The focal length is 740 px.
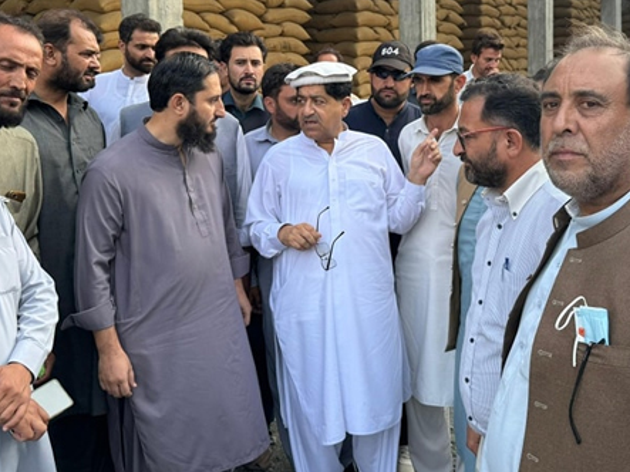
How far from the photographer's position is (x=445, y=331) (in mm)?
2960

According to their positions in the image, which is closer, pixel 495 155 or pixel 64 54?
pixel 495 155

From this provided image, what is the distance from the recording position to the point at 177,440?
8.56ft

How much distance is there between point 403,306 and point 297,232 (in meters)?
0.59

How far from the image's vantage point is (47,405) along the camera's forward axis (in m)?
2.14

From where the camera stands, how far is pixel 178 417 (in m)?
2.62

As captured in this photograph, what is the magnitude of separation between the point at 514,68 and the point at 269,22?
4602mm

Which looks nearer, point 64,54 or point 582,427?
point 582,427

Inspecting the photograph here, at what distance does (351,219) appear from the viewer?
9.43 ft

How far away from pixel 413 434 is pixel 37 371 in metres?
1.56

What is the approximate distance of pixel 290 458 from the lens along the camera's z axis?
3.14m

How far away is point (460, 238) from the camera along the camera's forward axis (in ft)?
8.72

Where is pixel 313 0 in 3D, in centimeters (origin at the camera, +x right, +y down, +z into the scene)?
(-1, -215, 671)

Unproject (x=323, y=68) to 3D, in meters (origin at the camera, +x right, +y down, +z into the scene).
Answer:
(0.03, -0.66, 2.88)

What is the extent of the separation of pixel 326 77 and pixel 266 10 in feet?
10.6

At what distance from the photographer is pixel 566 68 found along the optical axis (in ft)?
4.57

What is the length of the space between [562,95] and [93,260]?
1681 millimetres

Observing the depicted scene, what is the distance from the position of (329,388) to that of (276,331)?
315mm

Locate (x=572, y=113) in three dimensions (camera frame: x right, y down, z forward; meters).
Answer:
(0.49, -0.24, 1.38)

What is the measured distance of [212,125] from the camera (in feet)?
8.94

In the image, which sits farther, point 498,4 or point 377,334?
point 498,4

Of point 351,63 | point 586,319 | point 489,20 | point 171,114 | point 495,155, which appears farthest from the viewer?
point 489,20

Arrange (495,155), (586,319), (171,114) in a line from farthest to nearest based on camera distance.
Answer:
1. (171,114)
2. (495,155)
3. (586,319)
